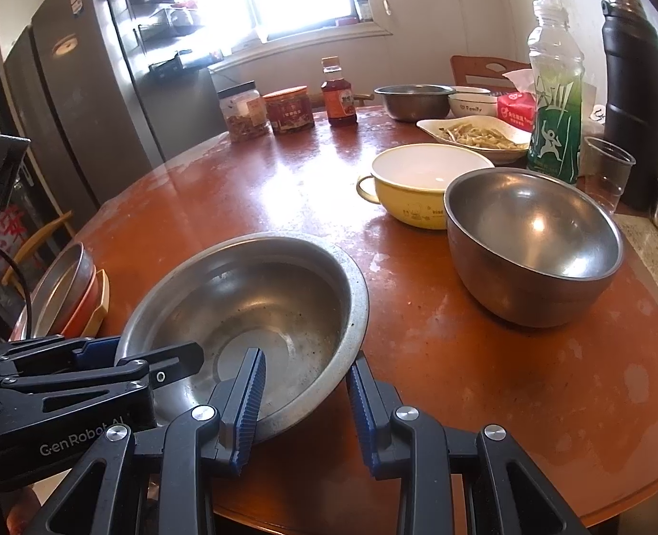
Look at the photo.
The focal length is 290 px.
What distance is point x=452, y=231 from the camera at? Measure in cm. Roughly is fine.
14 centimetres.
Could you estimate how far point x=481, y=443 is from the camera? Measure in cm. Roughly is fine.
It's 6 centimetres away.
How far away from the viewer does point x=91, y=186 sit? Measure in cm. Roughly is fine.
Estimated at 99 centimetres.
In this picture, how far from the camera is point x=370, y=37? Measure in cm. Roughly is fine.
About 105 centimetres from the camera.
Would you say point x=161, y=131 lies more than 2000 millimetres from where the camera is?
no
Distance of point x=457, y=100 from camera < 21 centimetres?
no
